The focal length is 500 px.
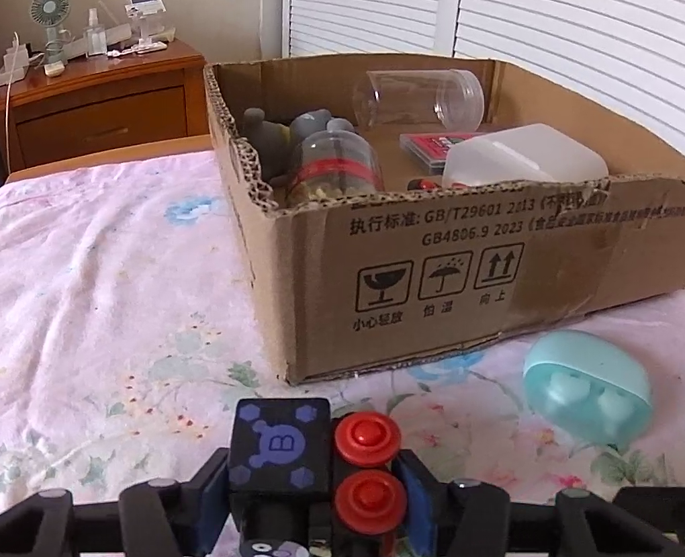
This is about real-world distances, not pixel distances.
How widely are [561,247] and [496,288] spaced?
0.110 ft

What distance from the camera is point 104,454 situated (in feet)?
0.513

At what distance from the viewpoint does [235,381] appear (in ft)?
0.614

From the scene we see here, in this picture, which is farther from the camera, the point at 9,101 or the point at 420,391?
the point at 9,101

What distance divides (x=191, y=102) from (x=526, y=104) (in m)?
0.846

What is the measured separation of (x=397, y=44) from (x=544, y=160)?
0.797m

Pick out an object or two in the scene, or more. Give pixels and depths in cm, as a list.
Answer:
- black toy block [315,482]: 12.2 cm
- floral bedsheet [67,308]: 22.0 cm
- cardboard box [490,267]: 18.3 cm

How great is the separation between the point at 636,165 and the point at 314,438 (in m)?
0.273

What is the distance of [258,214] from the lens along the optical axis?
0.485 feet

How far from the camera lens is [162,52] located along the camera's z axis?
102.9 centimetres

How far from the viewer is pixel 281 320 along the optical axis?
16.7cm

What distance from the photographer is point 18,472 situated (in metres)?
0.145

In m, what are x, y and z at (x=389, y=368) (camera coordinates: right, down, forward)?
(0.019, 0.036, 0.198)

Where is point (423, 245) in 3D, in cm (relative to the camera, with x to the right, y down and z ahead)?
(2.7, -1.1, 16.6)

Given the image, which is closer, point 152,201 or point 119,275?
point 119,275

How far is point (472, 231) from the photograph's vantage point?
169 millimetres

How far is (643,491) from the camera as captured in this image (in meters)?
0.132

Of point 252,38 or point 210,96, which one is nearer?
point 210,96
